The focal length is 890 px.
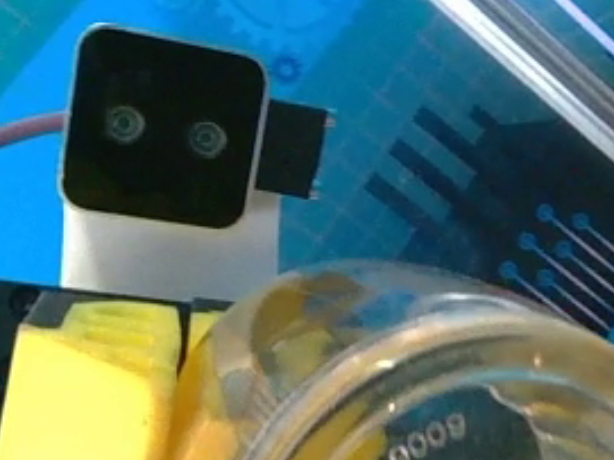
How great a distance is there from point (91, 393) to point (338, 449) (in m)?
0.052

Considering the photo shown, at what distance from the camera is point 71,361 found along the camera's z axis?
0.447 feet

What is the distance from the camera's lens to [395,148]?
0.868 metres

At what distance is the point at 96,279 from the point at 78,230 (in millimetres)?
12

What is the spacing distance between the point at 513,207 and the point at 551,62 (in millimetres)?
153

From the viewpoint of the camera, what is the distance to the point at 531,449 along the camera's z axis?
98 mm

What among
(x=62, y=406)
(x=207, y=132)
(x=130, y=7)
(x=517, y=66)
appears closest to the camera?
(x=62, y=406)

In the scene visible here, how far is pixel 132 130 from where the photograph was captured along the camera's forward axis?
0.684 ft

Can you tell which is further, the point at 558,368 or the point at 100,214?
the point at 100,214

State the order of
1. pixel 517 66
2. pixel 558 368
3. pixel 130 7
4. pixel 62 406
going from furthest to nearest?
pixel 517 66 → pixel 130 7 → pixel 62 406 → pixel 558 368

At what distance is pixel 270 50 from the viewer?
0.845 m

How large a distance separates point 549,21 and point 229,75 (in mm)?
722

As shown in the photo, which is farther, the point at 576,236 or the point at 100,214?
the point at 576,236

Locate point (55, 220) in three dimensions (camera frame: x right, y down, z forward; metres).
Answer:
(-0.210, -0.007, 0.795)

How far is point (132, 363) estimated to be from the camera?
13.6cm

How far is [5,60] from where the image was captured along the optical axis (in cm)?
79.4

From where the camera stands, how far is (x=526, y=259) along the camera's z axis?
891 mm

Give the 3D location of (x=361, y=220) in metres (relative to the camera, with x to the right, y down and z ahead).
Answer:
(0.054, -0.009, 0.855)

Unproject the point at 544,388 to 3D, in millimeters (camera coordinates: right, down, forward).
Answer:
(26, 18, 96)

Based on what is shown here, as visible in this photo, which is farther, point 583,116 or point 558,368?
point 583,116

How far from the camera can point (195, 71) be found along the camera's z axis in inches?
8.18

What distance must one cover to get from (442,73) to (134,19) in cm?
29.4

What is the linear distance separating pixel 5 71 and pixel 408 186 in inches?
14.53
